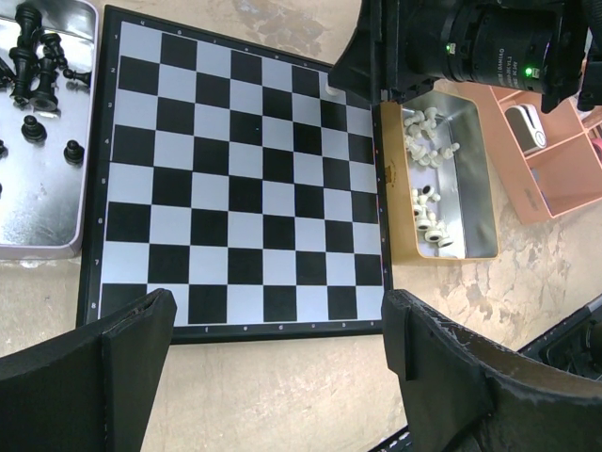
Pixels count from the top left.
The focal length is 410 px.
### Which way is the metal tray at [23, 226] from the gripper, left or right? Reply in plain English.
To line up with the metal tray at [23, 226], the gripper must shift left.

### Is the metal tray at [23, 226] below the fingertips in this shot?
No.

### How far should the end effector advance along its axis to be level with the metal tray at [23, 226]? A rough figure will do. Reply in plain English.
Looking down the gripper's axis, the fingertips are behind the metal tray at [23, 226] by 5 in.

